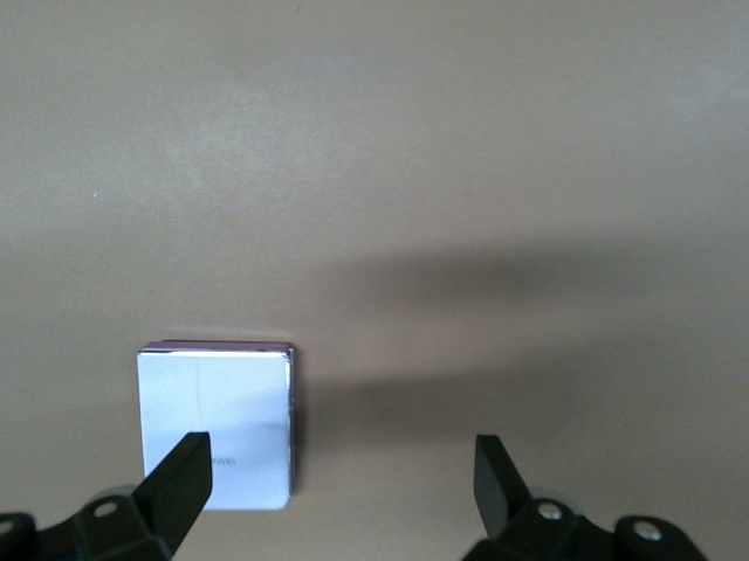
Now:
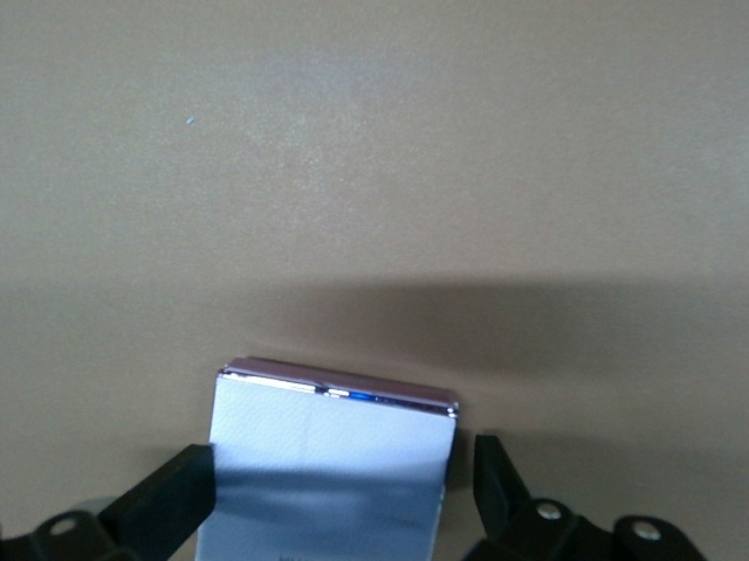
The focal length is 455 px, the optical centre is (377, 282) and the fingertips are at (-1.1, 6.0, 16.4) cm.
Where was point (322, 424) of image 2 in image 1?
[207, 373]
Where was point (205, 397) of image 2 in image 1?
[132, 371]
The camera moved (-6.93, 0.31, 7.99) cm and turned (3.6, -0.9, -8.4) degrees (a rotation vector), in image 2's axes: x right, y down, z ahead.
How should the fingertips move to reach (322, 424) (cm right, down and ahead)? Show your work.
Match in image 1: (207, 373)
Lens distortion: small
Corrected for the turn = (207, 373) rotated by (-3.6, 0.9, 8.4) degrees = (199, 377)
Shift in x = 199 - 322 = -123 px
Pixels from centre = 199 - 377 = -178 px
Depth = (focal length · move right - pixels from centre · move ahead) / shift = (455 · (-6.93) - (-178) · 7.99) / (-123) = (-3153.15 - (-1422.22)) / (-123) = -1730.93 / (-123) = 14.1 cm
Right of the camera = (x - centre x) · depth / focal length = (322 - 377) · 14.1 / 455 = -1.7 cm
Down from the camera = (y - centre y) · depth / focal length = (424 - 282) · 14.1 / 455 = 4.4 cm
Offset = (right, down, depth) - fingertips = (-1.7, 4.4, 14.1) - (-1.1, 6.0, 16.4) = (-0.6, -1.6, -2.3) cm
Would closing now pinch that exact spot? maybe
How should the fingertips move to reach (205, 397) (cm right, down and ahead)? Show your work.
Match in image 1: (132, 371)
Lens distortion: small
Corrected for the turn = (132, 371) rotated by (-3.6, 0.9, 8.4) degrees = (126, 363)
Shift in x = 126 - 205 = -79 px
Pixels from centre = 126 - 377 = -251 px
Depth = (focal length · move right - pixels from centre · move ahead) / shift = (455 · (-6.93) - (-251) · 7.99) / (-79) = (-3153.15 - (-2005.49)) / (-79) = -1147.66 / (-79) = 14.5 cm
Right of the camera = (x - centre x) · depth / focal length = (205 - 377) · 14.5 / 455 = -5.5 cm
Down from the camera = (y - centre y) · depth / focal length = (397 - 282) · 14.5 / 455 = 3.7 cm
Offset = (right, down, depth) - fingertips = (-5.5, 3.7, 14.5) - (-1.1, 6.0, 16.4) = (-4.4, -2.3, -1.9) cm
Would closing now pinch that exact spot? no
